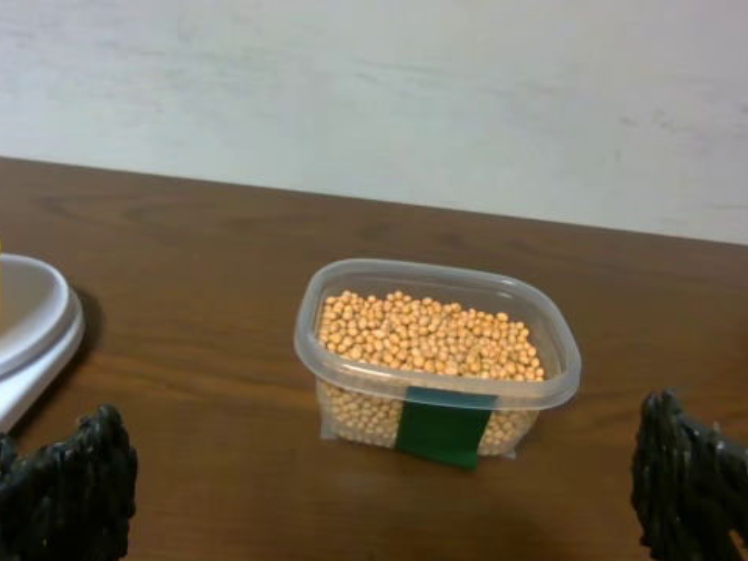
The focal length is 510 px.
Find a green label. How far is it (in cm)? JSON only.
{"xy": [441, 429], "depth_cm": 27.4}
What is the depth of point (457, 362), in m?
0.29
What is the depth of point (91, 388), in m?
0.32
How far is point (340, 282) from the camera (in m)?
0.33
